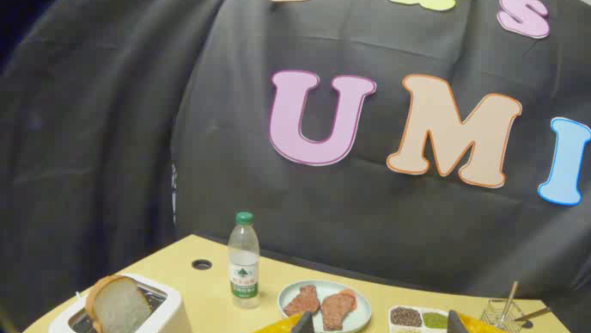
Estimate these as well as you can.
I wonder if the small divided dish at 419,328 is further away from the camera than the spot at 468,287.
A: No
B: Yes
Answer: A: No
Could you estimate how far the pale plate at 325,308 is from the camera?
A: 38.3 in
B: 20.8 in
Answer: B: 20.8 in
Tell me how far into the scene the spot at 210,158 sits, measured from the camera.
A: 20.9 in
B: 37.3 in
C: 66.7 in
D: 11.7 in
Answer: B: 37.3 in
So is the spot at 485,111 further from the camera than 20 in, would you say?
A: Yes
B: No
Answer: A: Yes
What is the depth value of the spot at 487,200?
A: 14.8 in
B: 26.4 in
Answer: B: 26.4 in
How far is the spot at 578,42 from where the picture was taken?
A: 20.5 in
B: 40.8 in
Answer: A: 20.5 in
